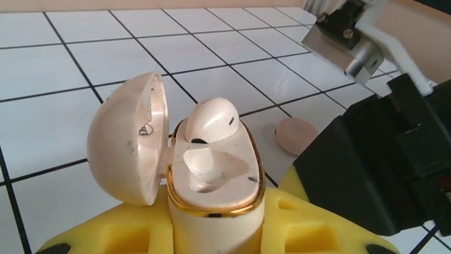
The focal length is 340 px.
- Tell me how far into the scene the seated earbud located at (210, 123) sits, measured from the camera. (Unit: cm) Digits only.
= 9.0
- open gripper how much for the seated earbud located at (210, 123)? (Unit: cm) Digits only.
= 1.4
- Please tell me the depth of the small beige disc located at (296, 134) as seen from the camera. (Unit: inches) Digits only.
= 14.4
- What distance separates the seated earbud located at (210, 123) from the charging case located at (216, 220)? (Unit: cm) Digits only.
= 3.0
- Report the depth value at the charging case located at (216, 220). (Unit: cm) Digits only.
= 6.5
